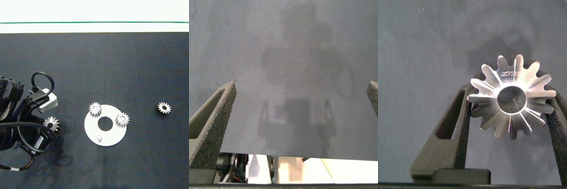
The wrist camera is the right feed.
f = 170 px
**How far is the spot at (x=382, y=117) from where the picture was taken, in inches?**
7.7 inches from the camera.

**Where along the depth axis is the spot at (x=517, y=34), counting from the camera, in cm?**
I'd say 16.1 centimetres.

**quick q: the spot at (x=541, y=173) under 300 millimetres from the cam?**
Yep.

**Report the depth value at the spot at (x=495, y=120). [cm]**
Roughly 9.9 centimetres.

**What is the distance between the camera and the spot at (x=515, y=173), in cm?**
Looks like 19.7 centimetres.

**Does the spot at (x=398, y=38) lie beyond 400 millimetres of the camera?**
Nope.

